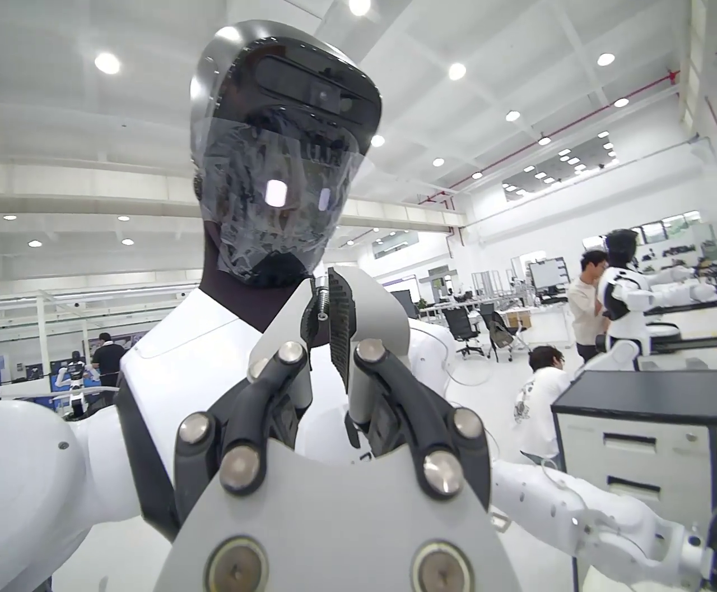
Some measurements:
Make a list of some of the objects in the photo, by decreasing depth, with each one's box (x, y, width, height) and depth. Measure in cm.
- black office chair: [443, 307, 42, 51]; 361.6 cm
- cardboard box: [505, 311, 27, 18]; 322.7 cm
- black office chair: [480, 303, 46, 59]; 298.0 cm
- white humanoid robot: [0, 21, 713, 571]; 26.0 cm

